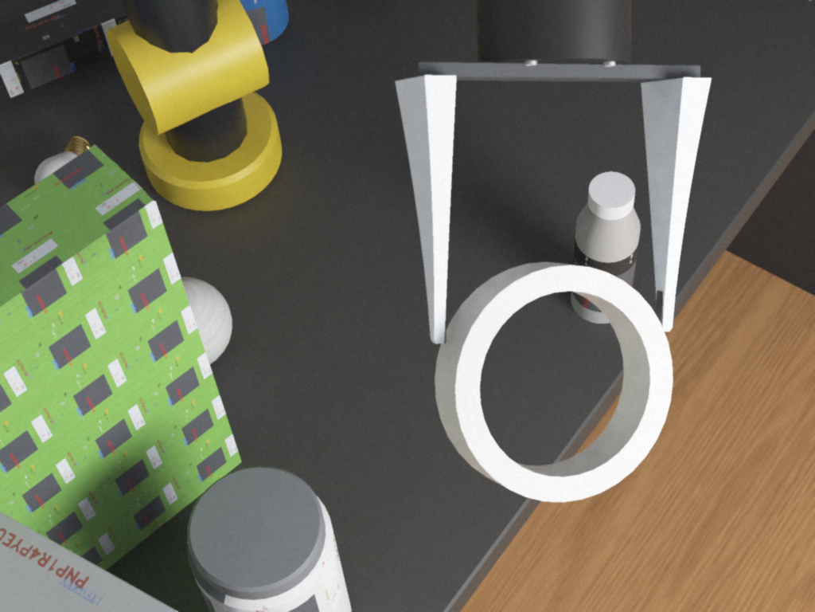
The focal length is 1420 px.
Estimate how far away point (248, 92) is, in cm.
104.0
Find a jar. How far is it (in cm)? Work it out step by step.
Pixel: (265, 546)
Endpoints: (187, 539), (334, 539)
Size in the image = 334 - 187 = 147 px
True size ~ 8.2 cm
Depth = focal length * true size / size in the image = 1420 * 8.2 / 147 = 79.2 cm
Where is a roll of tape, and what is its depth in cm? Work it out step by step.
Pixel: (631, 411)
Endpoints: (501, 484), (607, 272)
Size in the image = sqrt((607 - 501)**2 + (484 - 272)**2) = 237 px
True size ~ 9.5 cm
Depth = focal length * true size / size in the image = 1420 * 9.5 / 237 = 56.9 cm
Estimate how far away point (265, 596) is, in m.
0.781
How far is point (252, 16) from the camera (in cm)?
116.3
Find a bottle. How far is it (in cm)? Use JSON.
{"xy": [606, 236], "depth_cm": 94.7}
